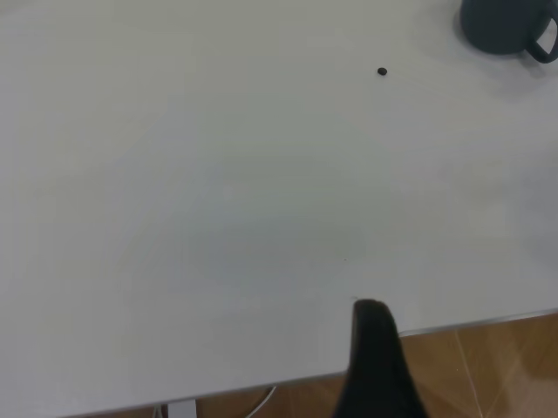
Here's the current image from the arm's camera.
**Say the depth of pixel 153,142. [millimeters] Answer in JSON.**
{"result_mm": 514}

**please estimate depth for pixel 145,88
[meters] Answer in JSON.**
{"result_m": 0.543}

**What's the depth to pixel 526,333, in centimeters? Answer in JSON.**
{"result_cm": 117.6}

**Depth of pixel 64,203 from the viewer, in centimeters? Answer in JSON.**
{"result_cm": 48.7}

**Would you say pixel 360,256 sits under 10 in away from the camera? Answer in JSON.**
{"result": false}

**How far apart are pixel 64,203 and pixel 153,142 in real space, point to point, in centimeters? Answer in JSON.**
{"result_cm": 9.7}

